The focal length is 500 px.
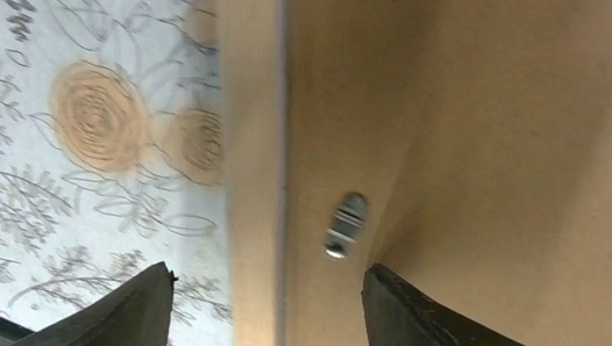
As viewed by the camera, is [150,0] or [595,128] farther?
[150,0]

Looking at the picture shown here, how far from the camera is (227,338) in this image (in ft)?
0.626

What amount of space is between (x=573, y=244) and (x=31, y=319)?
22.0 cm

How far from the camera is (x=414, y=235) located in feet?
0.500

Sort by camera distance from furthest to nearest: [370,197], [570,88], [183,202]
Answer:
[183,202] → [370,197] → [570,88]

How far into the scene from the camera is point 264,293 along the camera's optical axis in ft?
0.545

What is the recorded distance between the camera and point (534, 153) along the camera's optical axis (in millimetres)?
136

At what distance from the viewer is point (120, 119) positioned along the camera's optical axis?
0.170 m

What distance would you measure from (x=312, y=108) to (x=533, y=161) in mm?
61

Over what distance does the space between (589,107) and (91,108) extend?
0.150 meters

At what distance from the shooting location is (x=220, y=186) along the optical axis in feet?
0.553

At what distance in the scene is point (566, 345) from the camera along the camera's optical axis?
15.1 centimetres

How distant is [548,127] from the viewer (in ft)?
0.436

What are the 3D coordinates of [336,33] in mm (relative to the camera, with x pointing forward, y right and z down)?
(139, 8, -37)

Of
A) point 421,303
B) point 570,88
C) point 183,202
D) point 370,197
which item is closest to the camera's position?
point 421,303

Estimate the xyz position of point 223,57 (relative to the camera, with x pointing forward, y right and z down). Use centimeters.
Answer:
(15.0, -2.4, -3.4)

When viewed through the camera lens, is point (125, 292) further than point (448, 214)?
No

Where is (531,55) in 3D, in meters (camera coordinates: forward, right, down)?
(0.128, 0.054, -0.028)

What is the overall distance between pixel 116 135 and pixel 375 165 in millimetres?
90

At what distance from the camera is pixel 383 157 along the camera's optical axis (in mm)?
147

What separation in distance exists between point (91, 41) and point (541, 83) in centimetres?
13.4
